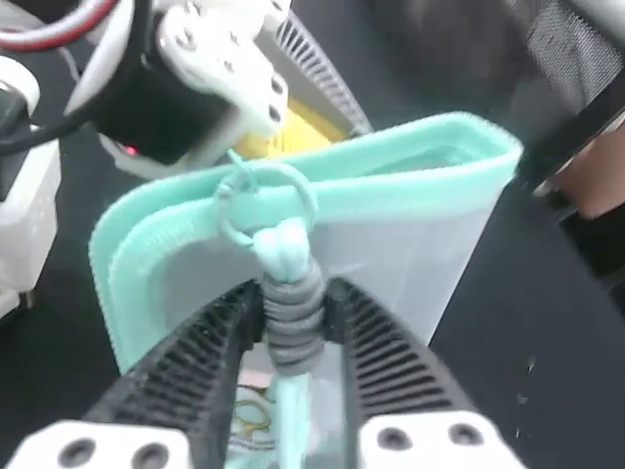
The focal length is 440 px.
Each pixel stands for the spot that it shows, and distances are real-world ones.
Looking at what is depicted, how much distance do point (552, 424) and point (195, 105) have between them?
0.370 meters

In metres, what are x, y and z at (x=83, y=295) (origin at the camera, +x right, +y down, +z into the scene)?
(-0.131, 0.039, 0.262)

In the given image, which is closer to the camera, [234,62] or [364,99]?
[234,62]

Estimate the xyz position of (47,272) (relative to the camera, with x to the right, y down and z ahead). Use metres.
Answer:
(-0.152, 0.025, 0.261)

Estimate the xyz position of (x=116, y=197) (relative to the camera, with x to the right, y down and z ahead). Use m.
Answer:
(-0.129, -0.021, 0.303)

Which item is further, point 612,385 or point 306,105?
point 612,385

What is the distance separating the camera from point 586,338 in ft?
1.360

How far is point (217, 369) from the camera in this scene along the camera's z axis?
0.092 metres

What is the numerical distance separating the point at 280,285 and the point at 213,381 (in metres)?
0.035

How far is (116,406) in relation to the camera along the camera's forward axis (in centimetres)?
8.3

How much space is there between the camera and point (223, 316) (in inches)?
4.30

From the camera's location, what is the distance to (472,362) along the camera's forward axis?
34.9cm

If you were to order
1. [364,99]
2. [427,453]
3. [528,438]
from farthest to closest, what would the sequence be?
[364,99], [528,438], [427,453]

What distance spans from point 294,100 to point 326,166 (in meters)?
0.036

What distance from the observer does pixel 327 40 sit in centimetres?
51.6

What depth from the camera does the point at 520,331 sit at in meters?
0.388

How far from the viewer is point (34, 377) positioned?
0.231 meters

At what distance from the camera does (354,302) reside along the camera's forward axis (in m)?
0.117

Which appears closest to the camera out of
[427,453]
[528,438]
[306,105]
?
[427,453]

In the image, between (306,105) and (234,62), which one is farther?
(306,105)

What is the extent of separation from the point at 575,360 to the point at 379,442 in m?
0.396

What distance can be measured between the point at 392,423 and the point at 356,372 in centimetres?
1.6

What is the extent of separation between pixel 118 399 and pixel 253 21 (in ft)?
0.361
